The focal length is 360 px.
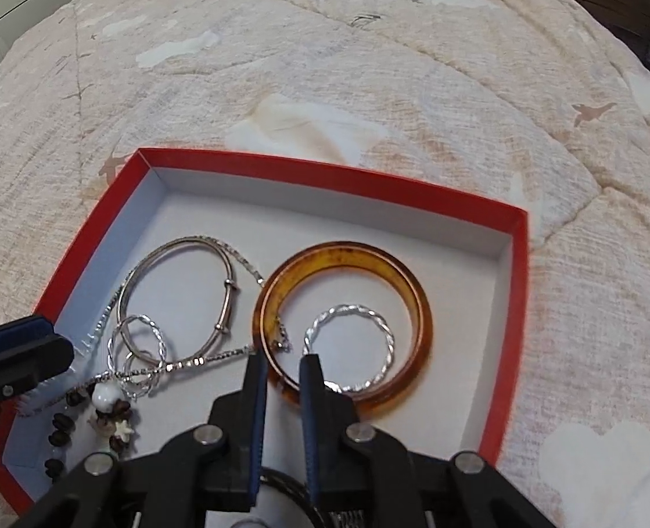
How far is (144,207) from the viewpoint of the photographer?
7.61 inches

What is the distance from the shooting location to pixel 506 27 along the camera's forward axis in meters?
0.283

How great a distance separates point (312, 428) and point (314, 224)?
11.2cm

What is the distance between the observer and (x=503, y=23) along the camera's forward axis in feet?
0.949

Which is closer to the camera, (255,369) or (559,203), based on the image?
(255,369)

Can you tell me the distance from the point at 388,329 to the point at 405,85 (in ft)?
0.595

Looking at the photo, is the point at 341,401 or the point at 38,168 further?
the point at 38,168

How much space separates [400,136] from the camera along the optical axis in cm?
19.8

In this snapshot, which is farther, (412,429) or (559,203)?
(559,203)

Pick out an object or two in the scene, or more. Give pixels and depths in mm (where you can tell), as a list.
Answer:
- silver bangle (176,293)
- amber bangle (345,316)
- red box (334,170): 151 mm
- silver chain necklace (194,361)

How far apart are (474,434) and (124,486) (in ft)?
0.382

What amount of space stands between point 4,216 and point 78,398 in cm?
21.4

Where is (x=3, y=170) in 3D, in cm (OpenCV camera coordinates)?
(-35.7, -11.1, 26.9)

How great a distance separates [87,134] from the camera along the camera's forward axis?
26.4 centimetres

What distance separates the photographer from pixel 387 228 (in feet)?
0.549

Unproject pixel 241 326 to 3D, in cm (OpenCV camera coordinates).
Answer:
(-3.8, 2.9, 15.9)

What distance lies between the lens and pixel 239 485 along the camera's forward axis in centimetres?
6.4

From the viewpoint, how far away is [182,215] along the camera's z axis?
0.637ft
